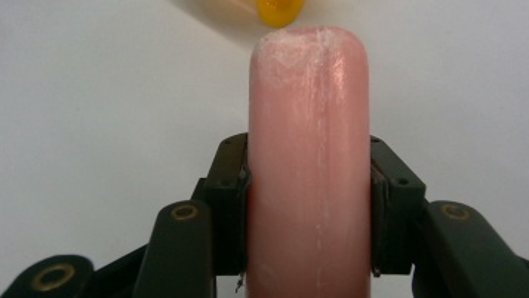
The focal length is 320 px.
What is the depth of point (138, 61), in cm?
22.0
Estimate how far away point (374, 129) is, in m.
0.187
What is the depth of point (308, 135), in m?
0.075
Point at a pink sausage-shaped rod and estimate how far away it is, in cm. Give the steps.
Location: (308, 227)
Opposite edges: (252, 172), (368, 172)
Apparent span = 368 - 252 = 116 px
Real span ≈ 2.8 cm
Distance from the camera = focal length * real span / apparent span = 320 * 2.8 / 116 = 7.7 cm
